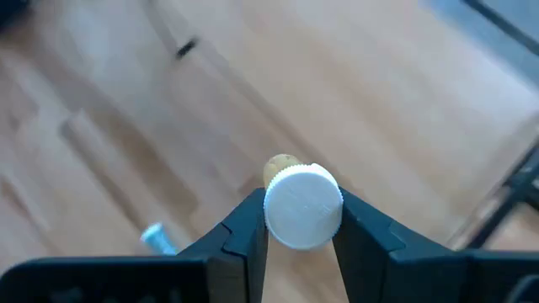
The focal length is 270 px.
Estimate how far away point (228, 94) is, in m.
0.412
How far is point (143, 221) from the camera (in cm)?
36.2
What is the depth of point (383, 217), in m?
0.078
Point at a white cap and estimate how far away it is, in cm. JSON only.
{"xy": [301, 204], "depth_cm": 8.5}
